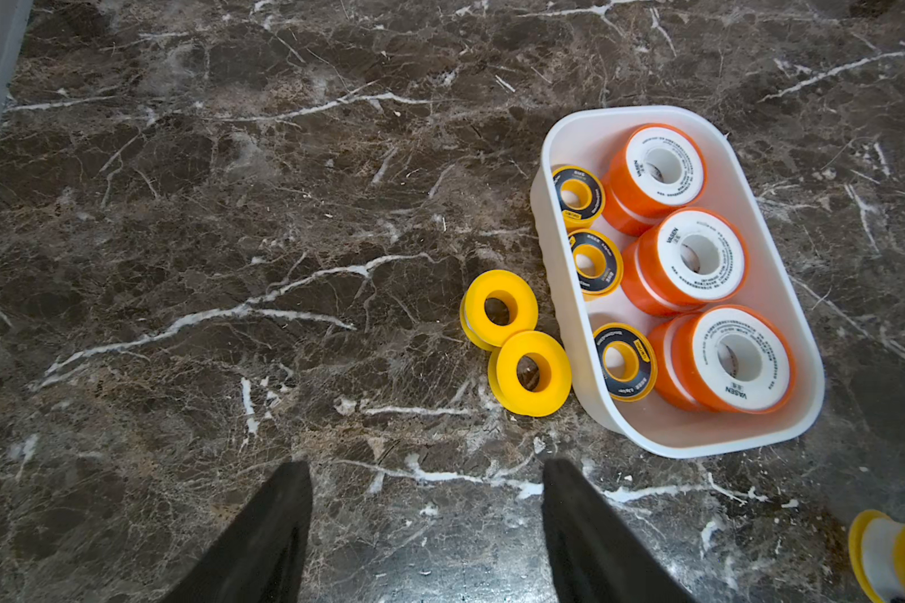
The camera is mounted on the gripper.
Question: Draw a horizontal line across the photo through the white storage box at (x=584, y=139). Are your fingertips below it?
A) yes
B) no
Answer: A

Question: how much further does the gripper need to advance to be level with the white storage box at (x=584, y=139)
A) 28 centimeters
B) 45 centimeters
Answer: A

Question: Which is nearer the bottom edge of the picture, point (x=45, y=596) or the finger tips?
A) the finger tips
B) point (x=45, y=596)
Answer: B

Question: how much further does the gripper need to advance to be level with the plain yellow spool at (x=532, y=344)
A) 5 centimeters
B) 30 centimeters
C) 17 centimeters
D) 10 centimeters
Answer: C

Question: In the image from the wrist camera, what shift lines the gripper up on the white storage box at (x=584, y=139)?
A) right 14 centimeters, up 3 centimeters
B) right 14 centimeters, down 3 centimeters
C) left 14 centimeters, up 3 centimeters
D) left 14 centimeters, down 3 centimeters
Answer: A

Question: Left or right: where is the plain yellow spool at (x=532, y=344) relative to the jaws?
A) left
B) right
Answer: B

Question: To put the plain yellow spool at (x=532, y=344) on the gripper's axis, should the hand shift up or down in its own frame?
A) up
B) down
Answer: B

